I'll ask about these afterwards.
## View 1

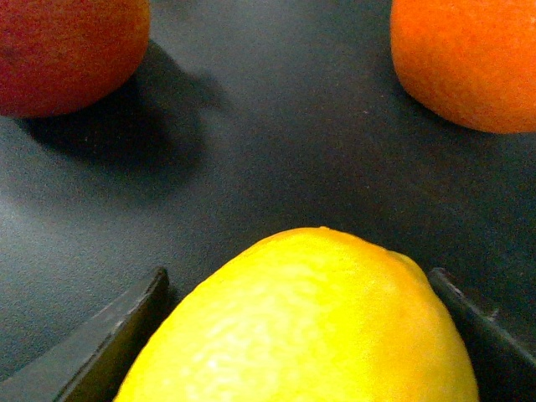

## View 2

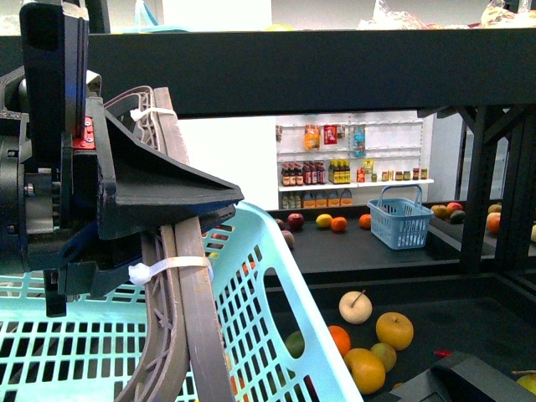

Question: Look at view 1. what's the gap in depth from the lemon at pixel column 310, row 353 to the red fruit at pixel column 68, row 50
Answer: Approx. 0.030 meters.

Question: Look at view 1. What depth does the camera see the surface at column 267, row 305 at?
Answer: Approx. 0.061 meters.

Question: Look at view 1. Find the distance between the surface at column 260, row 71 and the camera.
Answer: Approx. 0.144 meters.

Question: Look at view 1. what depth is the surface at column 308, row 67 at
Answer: Approx. 0.148 meters.

